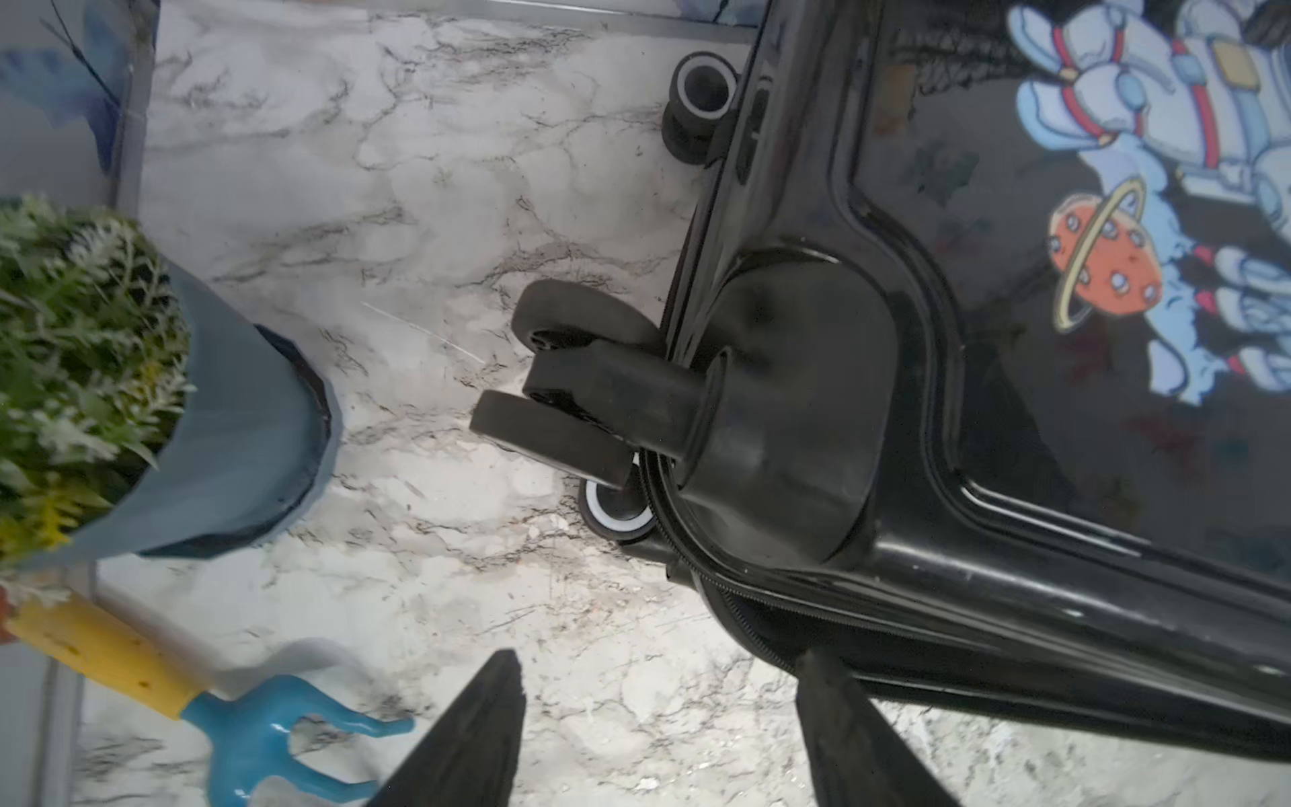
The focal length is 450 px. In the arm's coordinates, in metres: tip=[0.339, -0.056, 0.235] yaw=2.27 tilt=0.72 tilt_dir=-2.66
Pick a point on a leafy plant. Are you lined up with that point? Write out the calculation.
Leafy plant: at (232, 432)
Where the gripper would land if lowered straight down: (592, 567)
Gap right in the image ≈ -0.163 m
Gap up in the image ≈ 0.065 m
Image right, in the arm's axes = (cos(yaw), sin(yaw)) = (cos(2.27), sin(2.27)) = (-0.644, 0.765)
Image up, in the arm's axes = (-sin(yaw), cos(yaw)) = (-0.765, -0.644)
Move = gap right × image right + gap up × image up = -0.163 × (-0.644, 0.765) + 0.065 × (-0.765, -0.644) = (0.055, -0.167) m
Goal = tip + move = (0.339, -0.056) + (0.055, -0.167) = (0.394, -0.223) m
Length of the move = √(0.055² + (-0.167)²) = 0.176 m
Lined up (within 0.02 m)? 0.176 ≥ 0.02, so no
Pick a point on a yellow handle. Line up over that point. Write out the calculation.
Yellow handle: at (115, 654)
Where the gripper would land if lowered straight down: (592, 567)
Gap right in the image ≈ -0.245 m
Gap up in the image ≈ -0.032 m
Image right, in the arm's axes = (cos(yaw), sin(yaw)) = (cos(2.27), sin(2.27)) = (-0.644, 0.765)
Image up, in the arm's axes = (-sin(yaw), cos(yaw)) = (-0.765, -0.644)
Move = gap right × image right + gap up × image up = -0.245 × (-0.644, 0.765) + (-0.032) × (-0.765, -0.644) = (0.182, -0.167) m
Goal = tip + move = (0.339, -0.056) + (0.182, -0.167) = (0.521, -0.223) m
Length of the move = √(0.182² + (-0.167)²) = 0.247 m
Lined up before the move (within 0.02 m)? 0.247 ≥ 0.02, so no
